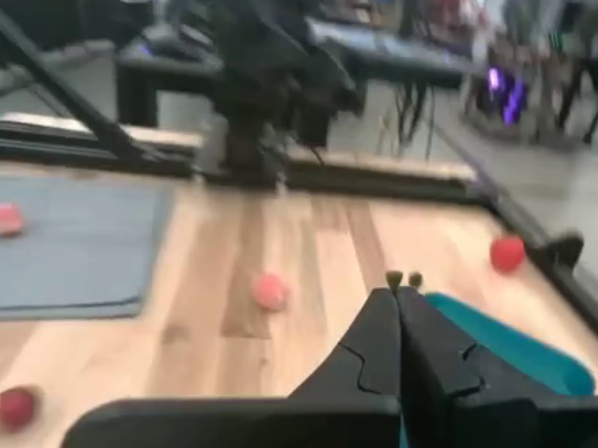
- Order the point at (594,335) and the point at (44,369) by distance to the camera: which is closest?
- The point at (44,369).
- I'd like to know the distance between the point at (239,72) and the point at (594,335). I need it in inches.
- 19.0in.
- For this image, determine the depth of the point at (17,380). I need it in inches.
- 11.9in.
- How far back from the lens is the point at (239,72) (inches)?
- 21.0in.
- Relative to the camera, is the point at (240,145) farther off than the point at (111,248)? Answer yes or no.
- Yes.
- How far does the camera sit from the point at (200,387) (inches)?
- 12.3in.
- distance the point at (17,380) and the point at (111,248)
I need it in inches.
- 6.0in.
